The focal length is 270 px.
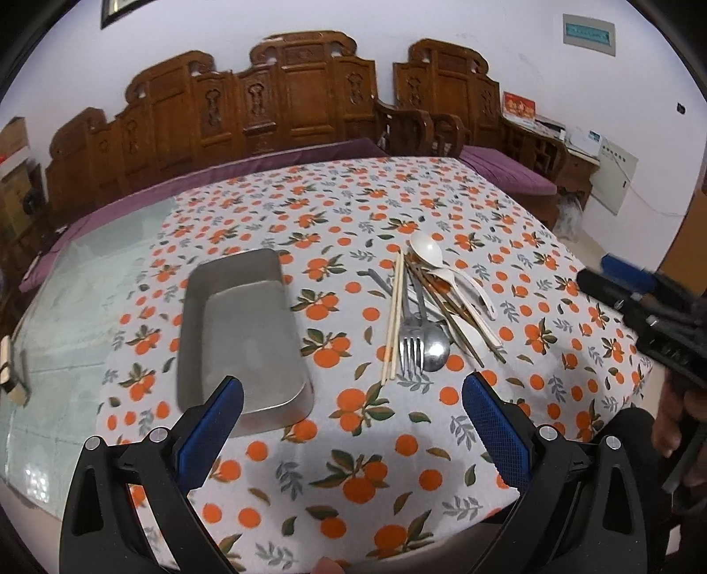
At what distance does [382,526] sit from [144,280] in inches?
19.41

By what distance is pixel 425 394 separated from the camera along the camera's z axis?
0.837 ft

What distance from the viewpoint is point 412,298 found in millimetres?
340

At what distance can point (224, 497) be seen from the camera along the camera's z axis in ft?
0.585

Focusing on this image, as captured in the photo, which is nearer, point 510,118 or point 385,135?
point 385,135

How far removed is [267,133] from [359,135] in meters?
0.459

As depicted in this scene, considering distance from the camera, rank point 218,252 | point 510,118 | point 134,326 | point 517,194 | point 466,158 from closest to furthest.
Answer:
point 134,326 < point 218,252 < point 517,194 < point 466,158 < point 510,118

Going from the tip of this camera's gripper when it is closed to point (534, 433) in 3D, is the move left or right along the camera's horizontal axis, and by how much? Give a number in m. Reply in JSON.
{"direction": "right", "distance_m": 0.058}

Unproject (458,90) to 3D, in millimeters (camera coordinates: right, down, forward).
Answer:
(600, -1193, 1115)

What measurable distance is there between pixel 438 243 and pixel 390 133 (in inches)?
34.81

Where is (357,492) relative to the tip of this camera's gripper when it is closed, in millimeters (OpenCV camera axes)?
(4, 131, 61)

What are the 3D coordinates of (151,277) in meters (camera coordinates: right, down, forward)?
(-0.349, -0.040, 0.377)

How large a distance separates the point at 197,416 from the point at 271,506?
17.3 centimetres

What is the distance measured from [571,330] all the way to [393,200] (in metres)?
0.410

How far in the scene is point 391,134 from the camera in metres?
1.020

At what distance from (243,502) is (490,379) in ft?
0.910

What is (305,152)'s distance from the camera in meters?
1.093

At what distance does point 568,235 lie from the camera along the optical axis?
1360 mm

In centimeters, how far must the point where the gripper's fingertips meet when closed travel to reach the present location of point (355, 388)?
14.2

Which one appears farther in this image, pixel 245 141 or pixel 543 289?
pixel 245 141

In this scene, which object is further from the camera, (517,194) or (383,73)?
(383,73)

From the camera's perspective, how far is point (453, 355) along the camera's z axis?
286 mm

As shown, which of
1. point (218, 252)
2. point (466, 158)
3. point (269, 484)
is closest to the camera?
point (269, 484)

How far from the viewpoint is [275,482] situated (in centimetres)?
19.5

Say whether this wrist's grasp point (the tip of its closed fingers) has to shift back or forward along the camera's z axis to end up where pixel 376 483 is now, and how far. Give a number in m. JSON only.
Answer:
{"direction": "forward", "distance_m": 0.066}

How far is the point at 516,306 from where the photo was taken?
33.3 centimetres

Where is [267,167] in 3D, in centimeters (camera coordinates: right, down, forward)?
(-35.2, -55.0, 99.0)
